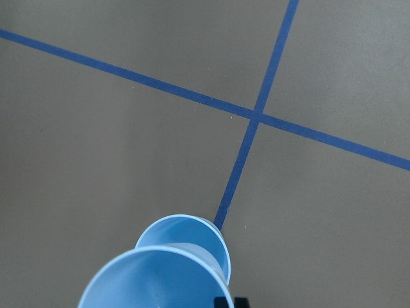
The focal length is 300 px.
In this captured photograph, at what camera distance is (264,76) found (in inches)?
12.44

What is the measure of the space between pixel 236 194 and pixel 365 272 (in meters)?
0.144

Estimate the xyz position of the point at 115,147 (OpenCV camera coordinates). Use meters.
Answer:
(-0.099, -0.006, 0.327)

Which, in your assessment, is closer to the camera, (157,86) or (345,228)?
(345,228)

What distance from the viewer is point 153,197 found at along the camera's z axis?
316 mm

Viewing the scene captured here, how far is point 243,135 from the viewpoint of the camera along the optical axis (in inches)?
12.28

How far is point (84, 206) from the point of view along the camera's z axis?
0.324 m

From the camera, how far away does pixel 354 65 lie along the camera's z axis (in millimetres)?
306

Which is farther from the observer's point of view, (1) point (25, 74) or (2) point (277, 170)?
(1) point (25, 74)

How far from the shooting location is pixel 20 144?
1.116ft

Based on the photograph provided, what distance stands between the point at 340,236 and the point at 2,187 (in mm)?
371

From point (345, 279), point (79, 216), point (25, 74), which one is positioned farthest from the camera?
point (25, 74)

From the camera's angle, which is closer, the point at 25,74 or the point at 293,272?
the point at 293,272

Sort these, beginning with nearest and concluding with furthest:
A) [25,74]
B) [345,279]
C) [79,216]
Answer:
[345,279] < [79,216] < [25,74]

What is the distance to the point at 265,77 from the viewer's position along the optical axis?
12.43 inches

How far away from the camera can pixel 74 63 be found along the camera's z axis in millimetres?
343

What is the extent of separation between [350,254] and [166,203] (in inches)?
7.49

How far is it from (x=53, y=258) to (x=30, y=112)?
16.7 centimetres

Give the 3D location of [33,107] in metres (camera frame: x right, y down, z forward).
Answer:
(-0.200, -0.054, 0.343)

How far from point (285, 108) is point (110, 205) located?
0.213 meters

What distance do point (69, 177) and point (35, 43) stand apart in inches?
6.59

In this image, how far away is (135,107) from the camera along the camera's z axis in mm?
329

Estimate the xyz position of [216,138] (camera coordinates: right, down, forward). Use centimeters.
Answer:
(1.2, -1.6, 31.5)
